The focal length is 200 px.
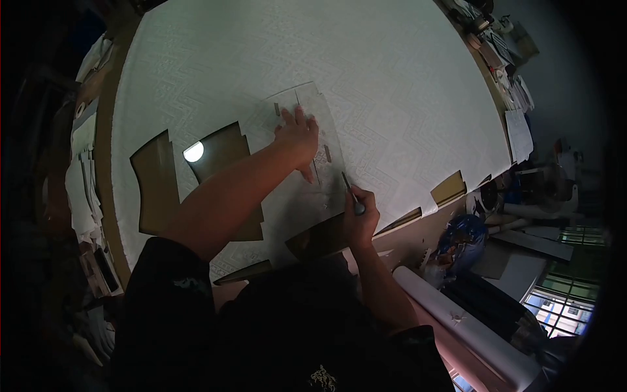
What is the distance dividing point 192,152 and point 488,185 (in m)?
3.21

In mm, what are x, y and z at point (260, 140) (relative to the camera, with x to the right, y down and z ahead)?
(-116, -116, 446)

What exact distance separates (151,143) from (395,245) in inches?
61.25

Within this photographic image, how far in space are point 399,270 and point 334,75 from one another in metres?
1.38

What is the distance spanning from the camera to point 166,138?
0.41 m

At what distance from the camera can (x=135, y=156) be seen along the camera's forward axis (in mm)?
401

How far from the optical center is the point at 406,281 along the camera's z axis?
3.766 feet

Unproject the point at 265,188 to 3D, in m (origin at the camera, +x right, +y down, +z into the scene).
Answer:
(-0.061, -0.004, 0.269)

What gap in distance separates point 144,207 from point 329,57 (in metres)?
0.65

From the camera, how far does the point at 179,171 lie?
414 mm

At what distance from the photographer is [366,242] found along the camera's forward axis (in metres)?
0.40

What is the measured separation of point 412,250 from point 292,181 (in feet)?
4.68

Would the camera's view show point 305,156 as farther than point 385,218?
No

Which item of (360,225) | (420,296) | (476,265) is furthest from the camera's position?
(476,265)

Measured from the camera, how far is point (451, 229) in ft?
4.79

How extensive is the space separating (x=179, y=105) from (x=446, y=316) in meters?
1.48

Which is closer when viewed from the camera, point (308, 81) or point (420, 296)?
point (308, 81)

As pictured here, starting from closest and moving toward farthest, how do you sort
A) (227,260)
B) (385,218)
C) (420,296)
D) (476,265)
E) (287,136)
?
(287,136), (227,260), (385,218), (420,296), (476,265)

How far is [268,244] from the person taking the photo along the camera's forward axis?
43.3cm

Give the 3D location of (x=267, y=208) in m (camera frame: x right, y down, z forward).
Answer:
(-0.095, 0.039, 0.435)

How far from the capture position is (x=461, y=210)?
1532 mm

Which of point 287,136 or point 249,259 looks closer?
point 287,136

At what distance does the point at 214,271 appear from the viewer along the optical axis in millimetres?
416
